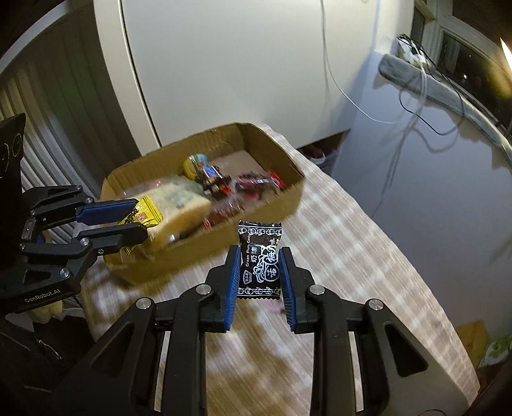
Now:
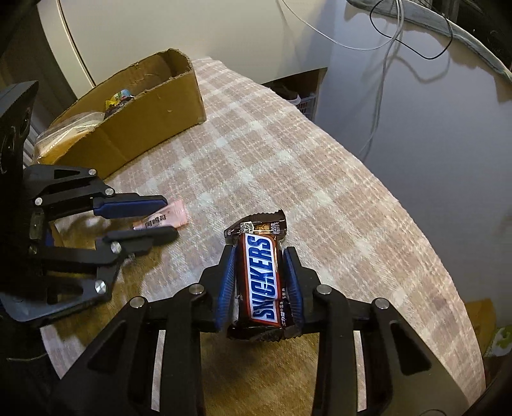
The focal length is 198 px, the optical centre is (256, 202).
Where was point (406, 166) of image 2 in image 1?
[411, 218]
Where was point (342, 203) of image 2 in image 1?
[389, 275]
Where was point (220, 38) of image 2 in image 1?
[275, 106]
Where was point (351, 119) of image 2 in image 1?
[366, 176]
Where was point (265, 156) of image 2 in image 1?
[347, 247]
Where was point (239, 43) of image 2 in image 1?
[290, 111]
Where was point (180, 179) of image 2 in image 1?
hidden
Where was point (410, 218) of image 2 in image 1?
[422, 278]
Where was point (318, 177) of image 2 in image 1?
[377, 260]
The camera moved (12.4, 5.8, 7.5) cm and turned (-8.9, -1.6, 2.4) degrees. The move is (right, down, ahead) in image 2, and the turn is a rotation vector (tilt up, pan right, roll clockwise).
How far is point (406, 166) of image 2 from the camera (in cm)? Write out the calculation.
Match in image 1: (411, 218)
Lens distortion: too large to triangulate
Depth by eye ≈ 45.8 cm
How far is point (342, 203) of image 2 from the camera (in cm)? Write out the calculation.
Match in image 1: (389, 275)
Lens distortion: too large to triangulate
Depth by eye ≈ 14.4 cm
